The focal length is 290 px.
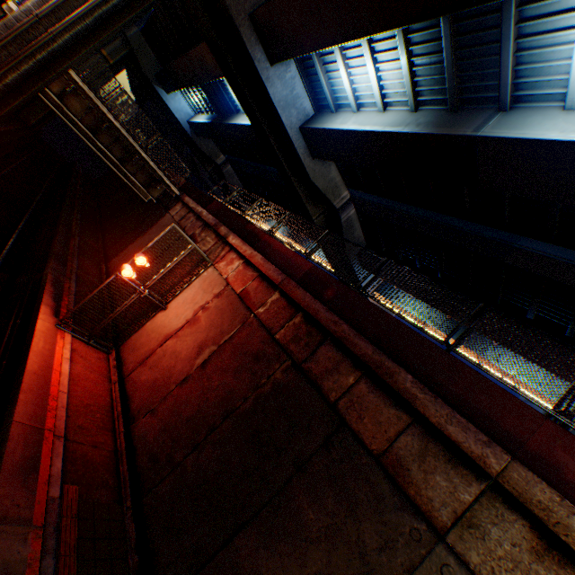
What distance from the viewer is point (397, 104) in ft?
41.6

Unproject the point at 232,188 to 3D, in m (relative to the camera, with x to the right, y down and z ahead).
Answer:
(-8.25, -14.82, 42.91)

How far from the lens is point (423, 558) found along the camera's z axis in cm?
390

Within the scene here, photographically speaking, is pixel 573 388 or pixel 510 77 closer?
pixel 573 388

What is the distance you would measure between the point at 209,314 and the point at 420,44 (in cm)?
1188

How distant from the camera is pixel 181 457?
662 centimetres

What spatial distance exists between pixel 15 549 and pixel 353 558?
5084 mm

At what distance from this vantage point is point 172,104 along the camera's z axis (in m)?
34.7

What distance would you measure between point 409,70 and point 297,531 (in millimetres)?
14252

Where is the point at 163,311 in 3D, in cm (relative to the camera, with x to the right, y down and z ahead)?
(-468, 90, 1081)

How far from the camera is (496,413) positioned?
458 cm

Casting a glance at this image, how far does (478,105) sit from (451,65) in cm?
170

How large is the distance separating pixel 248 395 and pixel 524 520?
5045 mm

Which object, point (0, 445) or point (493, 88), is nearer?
point (0, 445)

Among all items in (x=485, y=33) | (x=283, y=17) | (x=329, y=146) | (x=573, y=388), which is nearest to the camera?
(x=573, y=388)

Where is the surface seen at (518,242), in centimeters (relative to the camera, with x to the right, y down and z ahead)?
(1176, -231, 1462)

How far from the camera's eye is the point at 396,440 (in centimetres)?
482

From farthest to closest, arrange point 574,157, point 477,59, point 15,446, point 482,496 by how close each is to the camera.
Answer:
point 477,59 → point 574,157 → point 15,446 → point 482,496

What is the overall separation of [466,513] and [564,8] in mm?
11257

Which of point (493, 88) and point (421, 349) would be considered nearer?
point (421, 349)

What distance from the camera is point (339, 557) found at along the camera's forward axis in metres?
4.30

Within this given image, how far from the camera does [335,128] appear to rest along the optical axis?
14.5 m

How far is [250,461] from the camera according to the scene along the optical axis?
583cm
